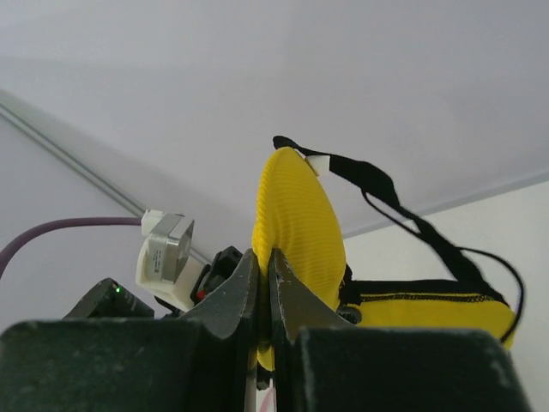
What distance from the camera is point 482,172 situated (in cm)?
59.5

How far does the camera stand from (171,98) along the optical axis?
0.67 metres

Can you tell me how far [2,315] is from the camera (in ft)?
2.36

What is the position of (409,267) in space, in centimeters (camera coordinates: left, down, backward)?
(-24.6, 10.6, -60.8)

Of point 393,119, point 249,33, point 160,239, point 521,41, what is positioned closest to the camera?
point 160,239

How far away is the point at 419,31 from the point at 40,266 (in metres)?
0.91

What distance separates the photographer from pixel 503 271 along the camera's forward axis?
486 millimetres

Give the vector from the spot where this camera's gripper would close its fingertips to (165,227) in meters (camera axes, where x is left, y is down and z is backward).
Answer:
(0.080, -0.006, -0.110)

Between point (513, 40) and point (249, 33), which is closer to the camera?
point (513, 40)

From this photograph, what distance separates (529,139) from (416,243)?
0.25m

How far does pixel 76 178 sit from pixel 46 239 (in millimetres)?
183

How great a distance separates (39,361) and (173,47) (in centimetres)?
64.9

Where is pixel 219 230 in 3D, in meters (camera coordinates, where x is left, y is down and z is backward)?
(0.160, 0.062, -0.974)

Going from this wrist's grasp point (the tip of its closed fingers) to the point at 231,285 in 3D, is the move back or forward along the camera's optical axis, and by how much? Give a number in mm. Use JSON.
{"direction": "back", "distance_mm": 48}

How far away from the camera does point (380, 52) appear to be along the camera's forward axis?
0.50m

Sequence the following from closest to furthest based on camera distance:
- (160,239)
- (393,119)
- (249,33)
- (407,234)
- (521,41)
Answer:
1. (160,239)
2. (521,41)
3. (249,33)
4. (393,119)
5. (407,234)

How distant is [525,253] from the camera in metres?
0.48

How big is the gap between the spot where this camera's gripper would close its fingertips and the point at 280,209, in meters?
0.02

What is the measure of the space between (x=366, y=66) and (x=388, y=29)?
0.196 ft

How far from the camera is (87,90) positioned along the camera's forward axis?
2.358 feet

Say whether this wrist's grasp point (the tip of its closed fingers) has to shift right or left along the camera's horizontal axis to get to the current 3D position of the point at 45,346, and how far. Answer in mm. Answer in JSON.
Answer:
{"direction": "left", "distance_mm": 19}

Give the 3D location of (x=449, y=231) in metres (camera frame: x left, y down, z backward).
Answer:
(-0.314, 0.040, -0.598)

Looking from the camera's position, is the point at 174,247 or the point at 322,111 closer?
the point at 174,247

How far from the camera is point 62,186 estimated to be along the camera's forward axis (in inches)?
34.40

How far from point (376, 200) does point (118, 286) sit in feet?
1.86

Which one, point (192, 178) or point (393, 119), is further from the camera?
point (192, 178)

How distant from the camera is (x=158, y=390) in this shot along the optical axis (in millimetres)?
30
